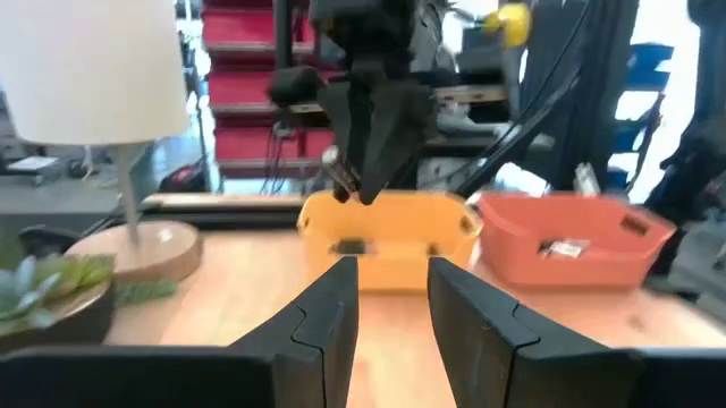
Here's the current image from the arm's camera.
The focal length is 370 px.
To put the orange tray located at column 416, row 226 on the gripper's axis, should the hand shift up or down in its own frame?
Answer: Down
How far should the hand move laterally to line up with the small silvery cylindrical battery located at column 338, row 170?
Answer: Left 1.1 inches
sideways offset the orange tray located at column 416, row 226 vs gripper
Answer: Right 2.4 inches
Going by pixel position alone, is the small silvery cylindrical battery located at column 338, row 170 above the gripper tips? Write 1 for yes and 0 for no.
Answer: 1
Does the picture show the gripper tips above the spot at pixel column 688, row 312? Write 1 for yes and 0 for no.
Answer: 1
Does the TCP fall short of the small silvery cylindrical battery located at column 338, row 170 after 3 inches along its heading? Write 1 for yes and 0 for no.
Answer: 1
